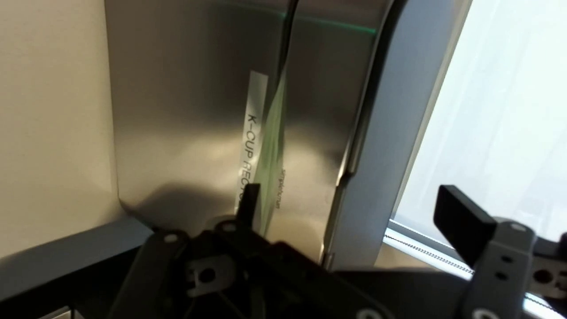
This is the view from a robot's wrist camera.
[request] Quick one: the K-cup recycling label at (x=254, y=110) nearer the lens than the surface at (x=142, y=39)? Answer yes or no.
[reply] Yes
[request] Which one is closer to the lens, the bin at (x=177, y=89) or the green liner at (x=270, y=155), in this image?
[reply] The green liner
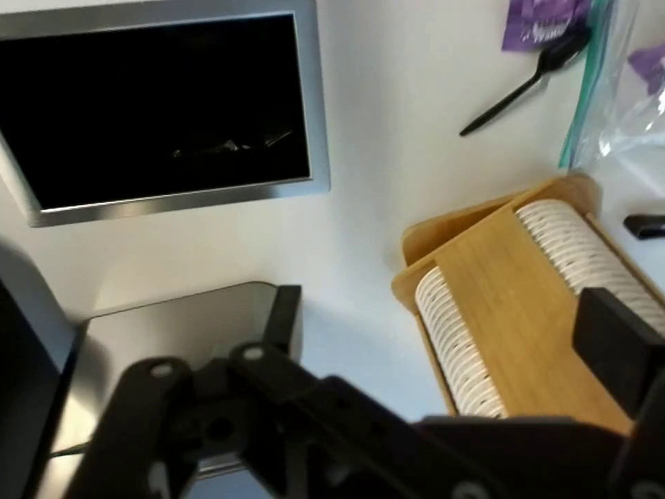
[request] Quick one: the surface at (x=329, y=344) nearer the lens than the bin at (x=185, y=321)? Answer yes or no.
[reply] No
[request] Which one is closer to the lens, the surface at (x=413, y=368) or the surface at (x=570, y=222), in this image?
[reply] The surface at (x=570, y=222)
